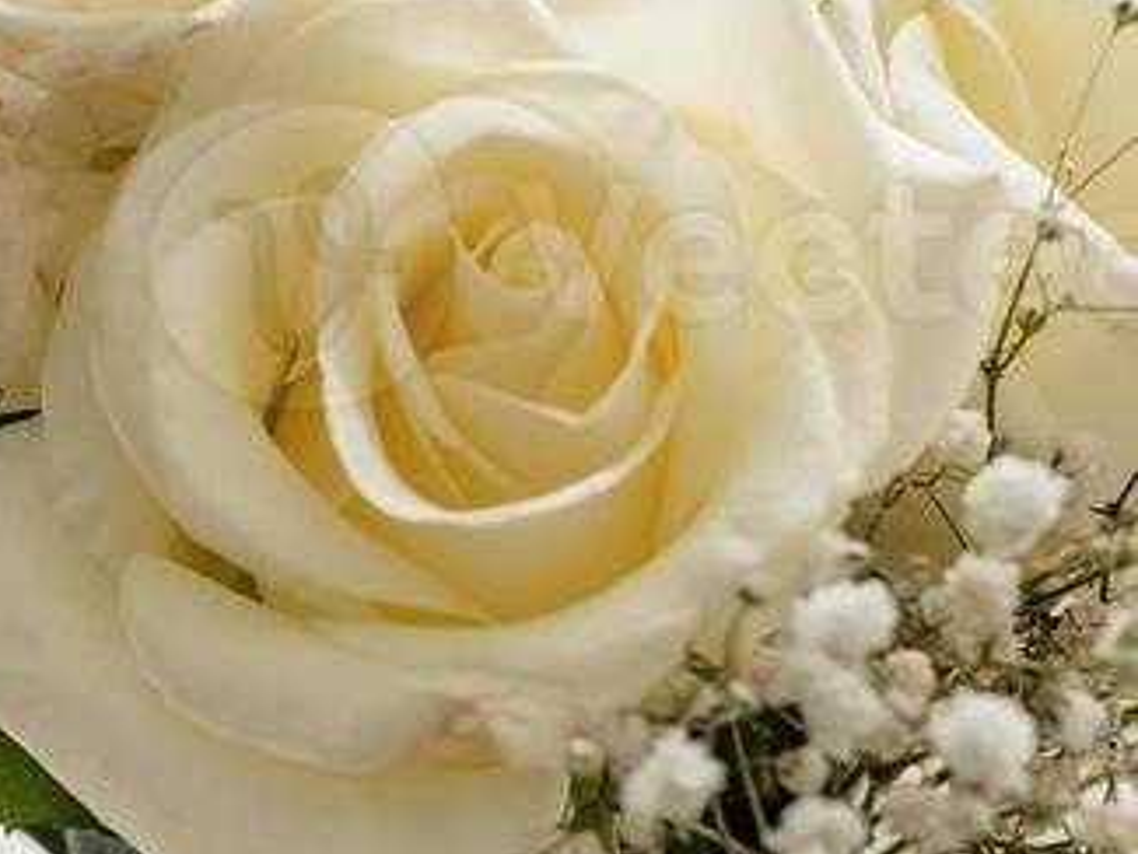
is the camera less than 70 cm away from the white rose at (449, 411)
Yes.

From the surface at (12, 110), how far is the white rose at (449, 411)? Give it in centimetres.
Approx. 5.0 cm.

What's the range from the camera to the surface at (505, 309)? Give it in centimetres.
Approx. 50.9 cm.

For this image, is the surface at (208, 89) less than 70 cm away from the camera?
Yes.

